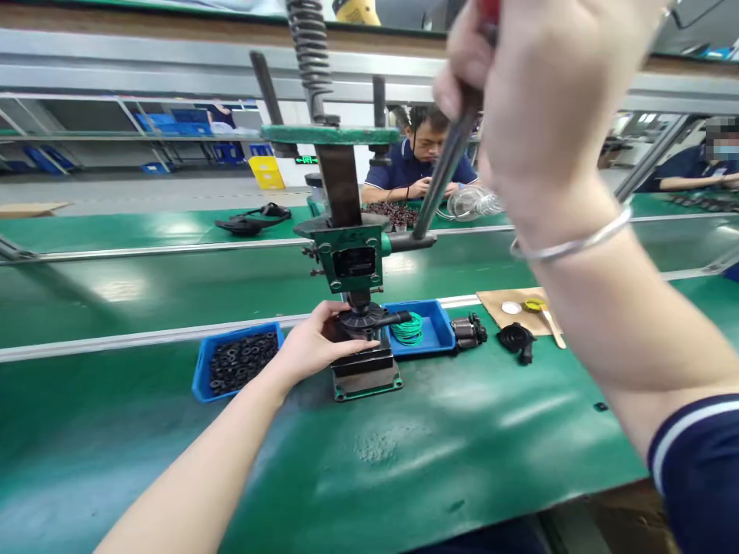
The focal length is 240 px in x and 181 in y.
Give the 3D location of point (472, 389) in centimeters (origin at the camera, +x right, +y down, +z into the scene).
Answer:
(17.2, 24.9, 37.8)

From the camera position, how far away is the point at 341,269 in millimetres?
226

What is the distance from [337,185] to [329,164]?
16 mm

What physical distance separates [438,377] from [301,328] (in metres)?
0.273

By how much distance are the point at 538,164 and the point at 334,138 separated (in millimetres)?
109

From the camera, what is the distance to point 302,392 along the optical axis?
41.1cm

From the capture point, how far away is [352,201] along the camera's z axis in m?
0.180

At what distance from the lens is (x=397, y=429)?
343 mm

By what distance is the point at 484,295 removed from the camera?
0.567 meters

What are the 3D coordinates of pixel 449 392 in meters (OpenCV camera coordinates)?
(0.132, 0.253, 0.377)

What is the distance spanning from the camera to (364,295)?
0.893ft

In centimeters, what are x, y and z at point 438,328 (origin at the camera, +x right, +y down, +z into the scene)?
(13.9, 13.6, 46.5)

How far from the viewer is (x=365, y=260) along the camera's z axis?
0.224 m

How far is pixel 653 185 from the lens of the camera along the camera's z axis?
160.0cm

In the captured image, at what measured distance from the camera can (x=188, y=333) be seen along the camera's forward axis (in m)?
0.532
